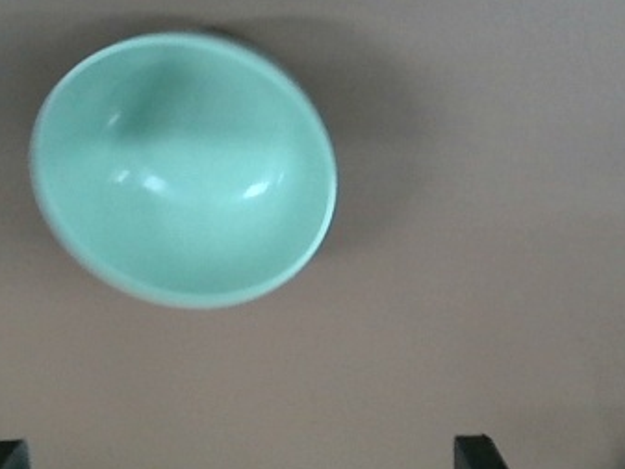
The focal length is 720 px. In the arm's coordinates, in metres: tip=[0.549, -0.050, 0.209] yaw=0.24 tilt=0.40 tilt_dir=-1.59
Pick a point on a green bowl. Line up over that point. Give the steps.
Green bowl: pixel (184, 171)
Where the gripper would land: (306, 120)
Gap right in the image ≈ -0.063 m
Gap up in the image ≈ -0.038 m
Image right, in the arm's axes = (cos(yaw), sin(yaw)) = (cos(0.24), sin(0.24)) = (0.971, 0.238)
Image up, in the arm's axes = (-sin(yaw), cos(yaw)) = (-0.238, 0.971)
Move = gap right * image right + gap up * image up = -0.063 * (0.971, 0.238) + (-0.038) * (-0.238, 0.971) = (-0.052, -0.052) m
Goal = tip + move = (0.549, -0.050) + (-0.052, -0.052) = (0.497, -0.102) m
Distance to move = sqrt((-0.052)^2 + (-0.052)^2) = 0.074 m
Lined up already (within 0.02 m)? 0.074 >= 0.02, so no
